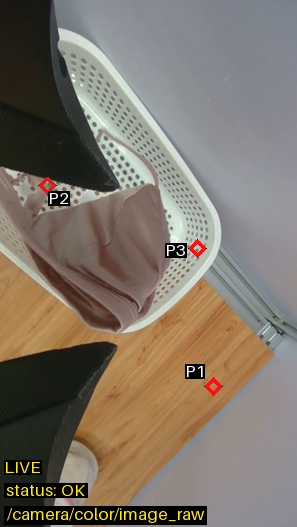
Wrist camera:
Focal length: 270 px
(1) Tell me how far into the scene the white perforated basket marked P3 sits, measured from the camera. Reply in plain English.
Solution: From where the picture was taken, the white perforated basket marked P3 is about 42.9 cm away.
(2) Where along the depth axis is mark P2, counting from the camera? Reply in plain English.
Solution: Mark P2 appears at a camera distance of 38.4 cm.
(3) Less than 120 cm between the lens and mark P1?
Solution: yes
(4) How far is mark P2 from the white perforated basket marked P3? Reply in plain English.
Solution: Measured point to point, mark P2 and the white perforated basket marked P3 are 24.5 cm apart.
